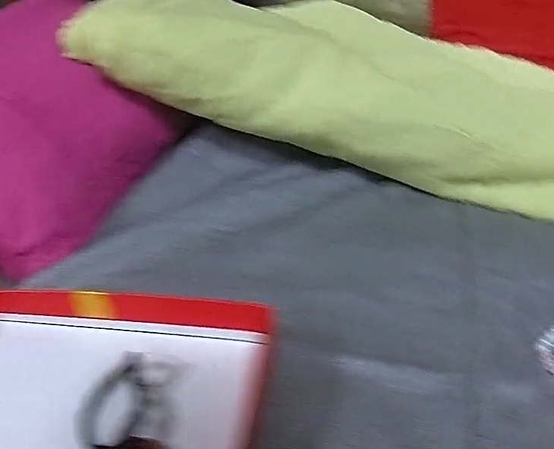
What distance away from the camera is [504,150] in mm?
389

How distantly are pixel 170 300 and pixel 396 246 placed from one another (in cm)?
18.3

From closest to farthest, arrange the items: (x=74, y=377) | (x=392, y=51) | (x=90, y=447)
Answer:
(x=90, y=447) → (x=74, y=377) → (x=392, y=51)

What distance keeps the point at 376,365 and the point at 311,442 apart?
0.215 feet

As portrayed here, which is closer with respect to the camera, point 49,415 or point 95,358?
point 49,415

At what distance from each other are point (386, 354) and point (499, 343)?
7.7 centimetres

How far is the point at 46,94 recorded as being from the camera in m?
0.422

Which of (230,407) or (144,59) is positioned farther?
(144,59)

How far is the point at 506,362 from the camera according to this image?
0.837 ft

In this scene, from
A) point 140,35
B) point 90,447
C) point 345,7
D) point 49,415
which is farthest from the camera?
point 345,7

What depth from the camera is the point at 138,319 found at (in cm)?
28.3

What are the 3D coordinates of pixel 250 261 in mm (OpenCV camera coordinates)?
(-20, 28, 352)

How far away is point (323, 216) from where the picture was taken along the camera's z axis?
0.398 meters

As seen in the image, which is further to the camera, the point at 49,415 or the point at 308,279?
the point at 308,279

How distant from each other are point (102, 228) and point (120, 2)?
249 millimetres

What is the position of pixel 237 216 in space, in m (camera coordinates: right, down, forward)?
(-0.034, -0.008, 0.406)

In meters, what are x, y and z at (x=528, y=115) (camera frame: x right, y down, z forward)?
(0.233, -0.119, 0.397)

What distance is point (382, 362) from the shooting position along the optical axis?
263 millimetres

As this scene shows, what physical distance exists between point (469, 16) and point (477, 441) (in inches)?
32.80

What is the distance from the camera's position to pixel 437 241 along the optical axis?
0.365m

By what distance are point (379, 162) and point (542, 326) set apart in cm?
20.9

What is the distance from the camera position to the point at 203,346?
27.1 centimetres

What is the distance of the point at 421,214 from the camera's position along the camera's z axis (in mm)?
398
